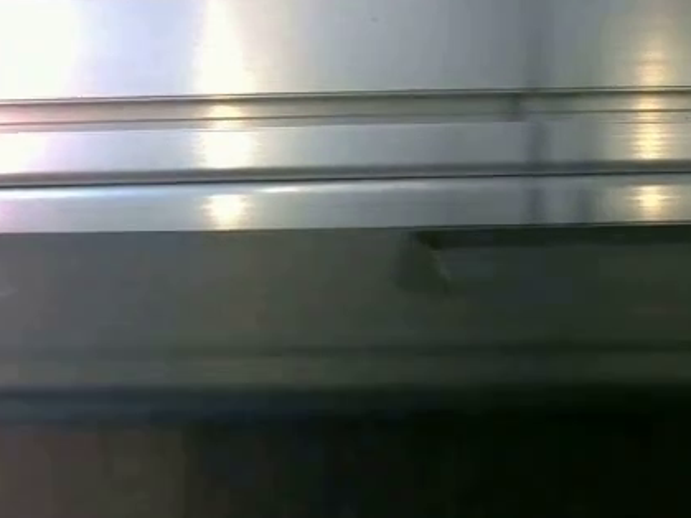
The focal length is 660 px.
* **viewer distance to point 152,114 (cm):** 21.3
* **point 226,129 depth estimate (cm):** 21.3
* **point 475,55 distance to camera (cm):** 20.1
* **point 142,121 depth (cm):** 21.4
